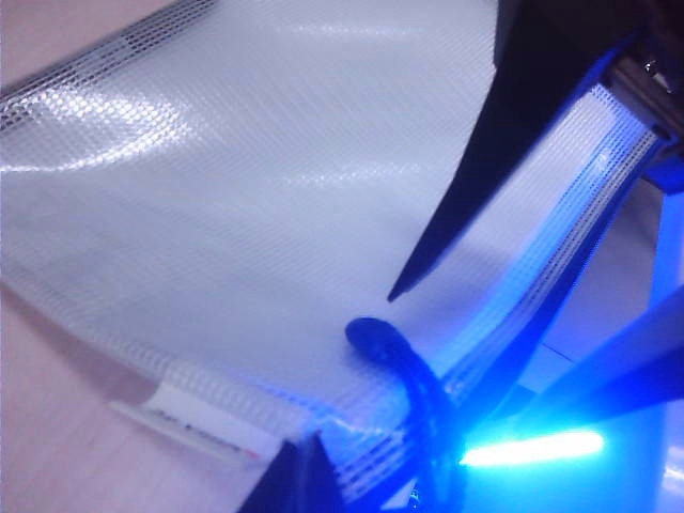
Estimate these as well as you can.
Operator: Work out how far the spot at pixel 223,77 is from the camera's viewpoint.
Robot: Roughly 25.5 centimetres
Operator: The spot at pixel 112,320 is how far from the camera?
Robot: Roughly 19.2 centimetres
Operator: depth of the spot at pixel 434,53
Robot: Roughly 28.8 centimetres
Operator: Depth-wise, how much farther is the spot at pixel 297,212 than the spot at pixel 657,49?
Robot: Roughly 12.8 centimetres
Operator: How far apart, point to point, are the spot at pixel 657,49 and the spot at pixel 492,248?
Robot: Roughly 13.7 centimetres
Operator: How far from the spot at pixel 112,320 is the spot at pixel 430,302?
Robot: Roughly 13.3 centimetres
